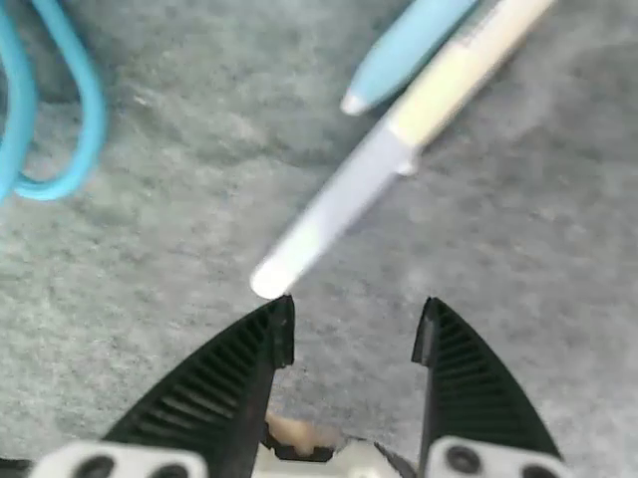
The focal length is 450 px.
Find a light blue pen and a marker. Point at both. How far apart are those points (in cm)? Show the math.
Light blue pen: at (406, 47), depth ~ 11.5 cm
Marker: at (496, 27), depth ~ 11.0 cm
Offset across the image ~ 2.1 cm
Depth offset = 11.5 - 11.0 = 0.5 cm
Distance = sqrt(offset across the image**2 + depth offset**2) = sqrt(2.1**2 + 0.5**2) = 2.2 cm
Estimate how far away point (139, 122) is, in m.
0.136
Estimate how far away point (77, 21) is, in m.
0.122
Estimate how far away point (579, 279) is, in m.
0.159
